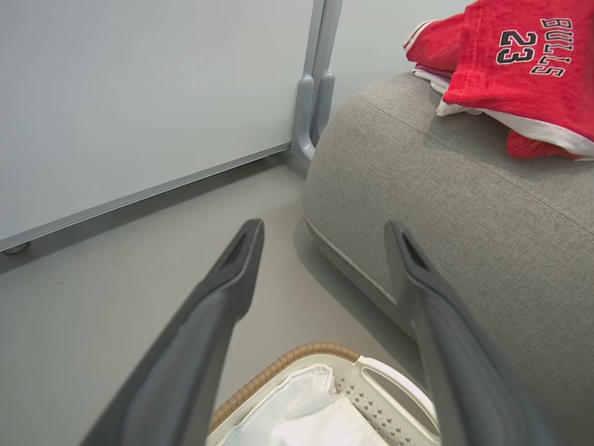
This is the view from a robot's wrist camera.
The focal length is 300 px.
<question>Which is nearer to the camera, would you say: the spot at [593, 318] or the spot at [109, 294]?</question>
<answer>Between the spot at [593, 318] and the spot at [109, 294], the lens is nearest to the spot at [593, 318].</answer>
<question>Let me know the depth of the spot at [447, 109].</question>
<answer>From where the picture was taken, the spot at [447, 109] is about 315 millimeters away.</answer>
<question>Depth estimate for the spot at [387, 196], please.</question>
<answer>From where the picture was taken, the spot at [387, 196] is about 350 millimeters away.</answer>
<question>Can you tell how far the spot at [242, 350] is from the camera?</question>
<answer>The estimated depth of the spot at [242, 350] from the camera is 450 millimeters.</answer>
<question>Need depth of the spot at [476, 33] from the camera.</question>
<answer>The range from the camera to the spot at [476, 33] is 305 millimeters.</answer>
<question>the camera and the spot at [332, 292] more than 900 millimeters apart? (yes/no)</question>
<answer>No</answer>
